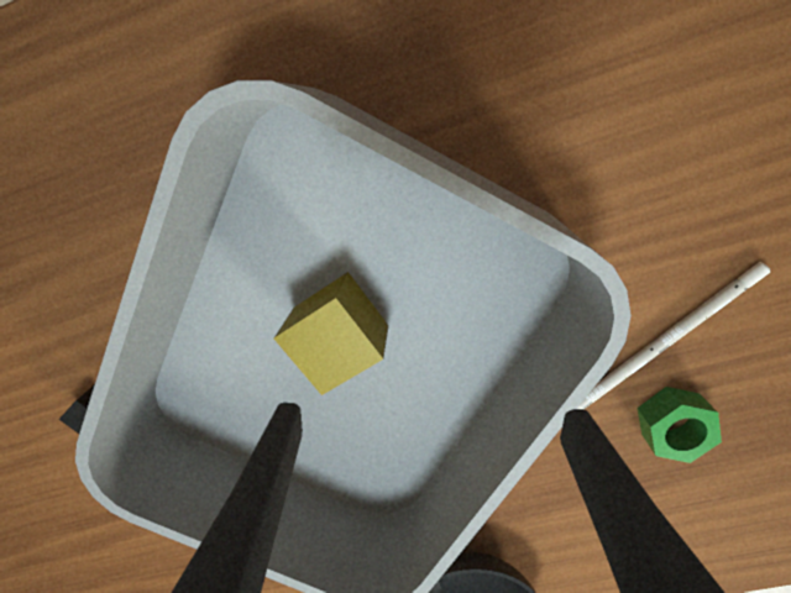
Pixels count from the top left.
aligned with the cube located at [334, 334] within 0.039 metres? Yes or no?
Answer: No.
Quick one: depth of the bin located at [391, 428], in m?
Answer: 0.319 metres.
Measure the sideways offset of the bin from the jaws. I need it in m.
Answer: Left by 0.015 metres.
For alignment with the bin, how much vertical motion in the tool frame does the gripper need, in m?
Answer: Down by 0.128 metres.
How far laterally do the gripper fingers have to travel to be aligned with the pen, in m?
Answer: Right by 0.152 metres.
